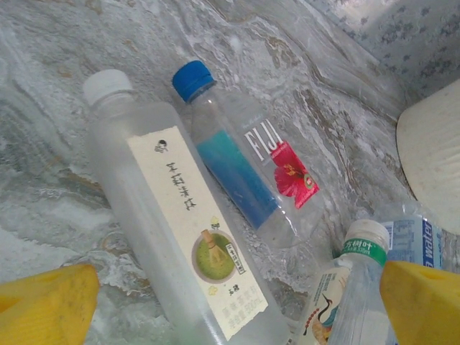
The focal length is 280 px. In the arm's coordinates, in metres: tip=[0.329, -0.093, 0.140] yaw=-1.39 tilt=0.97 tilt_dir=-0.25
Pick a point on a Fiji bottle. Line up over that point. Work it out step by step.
Fiji bottle: at (244, 172)
Spot straight below the gripper: (158, 284)
Error right in the picture ≈ 0.054 m
Error up in the picture ≈ 0.078 m
Picture right, in the arm's axes = (cos(yaw), sin(yaw)) = (cos(-1.39), sin(-1.39)) = (0.180, -0.984)
Picture up, in the arm's axes = (-sin(yaw), cos(yaw)) = (0.984, 0.180)
Move = error right · picture right + error up · picture up = 0.054 · (0.180, -0.984) + 0.078 · (0.984, 0.180) = (0.086, -0.039) m
Goal = tip + move = (0.329, -0.093) + (0.086, -0.039) = (0.415, -0.132) m
Length of the move = √(0.086² + (-0.039)²) = 0.094 m
Already lined up (within 0.02 m)? 0.094 ≥ 0.02, so no
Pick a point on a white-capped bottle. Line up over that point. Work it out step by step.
White-capped bottle: at (172, 230)
Spot straight below the gripper: (158, 284)
Error right in the picture ≈ -0.001 m
Error up in the picture ≈ 0.027 m
Picture right, in the arm's axes = (cos(yaw), sin(yaw)) = (cos(-1.39), sin(-1.39)) = (0.180, -0.984)
Picture up, in the arm's axes = (-sin(yaw), cos(yaw)) = (0.984, 0.180)
Move = error right · picture right + error up · picture up = -0.001 · (0.180, -0.984) + 0.027 · (0.984, 0.180) = (0.026, 0.006) m
Goal = tip + move = (0.329, -0.093) + (0.026, 0.006) = (0.355, -0.087) m
Length of the move = √(0.026² + 0.006²) = 0.027 m
Already lined up (within 0.02 m)? 0.027 ≥ 0.02, so no
